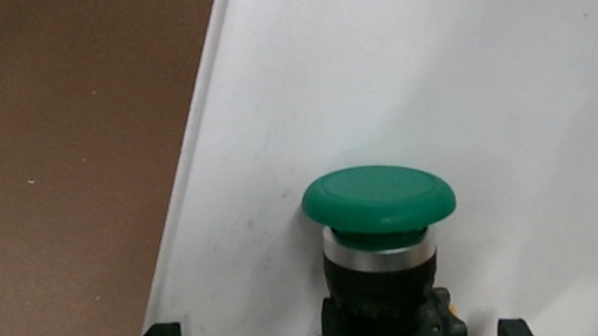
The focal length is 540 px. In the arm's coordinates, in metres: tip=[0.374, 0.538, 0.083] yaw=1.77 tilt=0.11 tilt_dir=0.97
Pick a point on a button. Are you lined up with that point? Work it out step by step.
Button: at (379, 286)
Where the gripper would land: (339, 329)
Error right in the image ≈ 0.009 m
Error up in the image ≈ 0.031 m
Image right, in the arm's axes = (cos(yaw), sin(yaw)) = (cos(1.77), sin(1.77)) = (-0.198, 0.980)
Image up, in the arm's axes = (-sin(yaw), cos(yaw)) = (-0.980, -0.198)
Move = error right × image right + error up × image up = 0.009 × (-0.198, 0.980) + 0.031 × (-0.980, -0.198) = (-0.032, 0.003) m
Target = tip + move = (0.374, 0.538) + (-0.032, 0.003) = (0.342, 0.541) m
Length of the move = √((-0.032)² + 0.003²) = 0.032 m
Lined up (within 0.02 m)? 0.032 ≥ 0.02, so no
